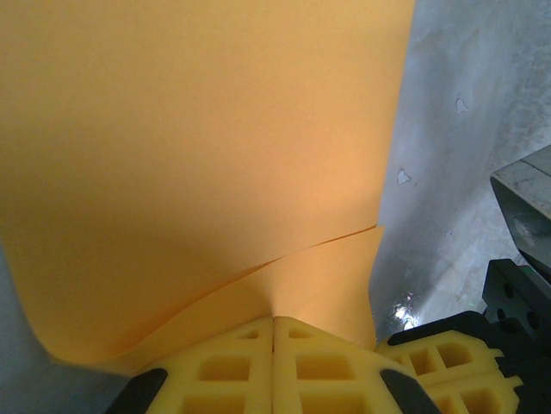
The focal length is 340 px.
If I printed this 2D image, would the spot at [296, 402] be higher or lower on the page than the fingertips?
Lower

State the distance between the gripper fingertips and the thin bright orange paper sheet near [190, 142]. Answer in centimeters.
Approximately 5.8 centimetres

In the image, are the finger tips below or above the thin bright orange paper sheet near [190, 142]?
Below

